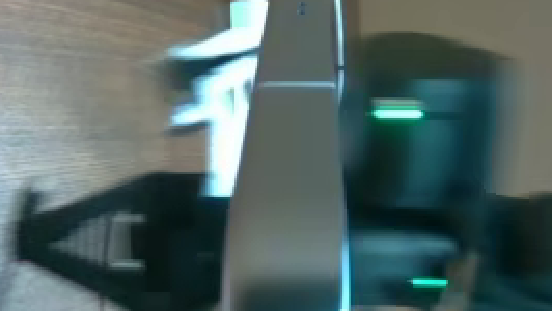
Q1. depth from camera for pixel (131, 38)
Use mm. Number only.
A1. 503

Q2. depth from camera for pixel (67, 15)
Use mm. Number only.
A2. 442

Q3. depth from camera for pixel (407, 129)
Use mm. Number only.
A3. 258

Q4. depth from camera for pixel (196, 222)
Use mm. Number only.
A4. 280

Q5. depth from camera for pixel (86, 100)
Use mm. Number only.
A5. 455

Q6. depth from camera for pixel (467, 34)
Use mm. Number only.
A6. 951

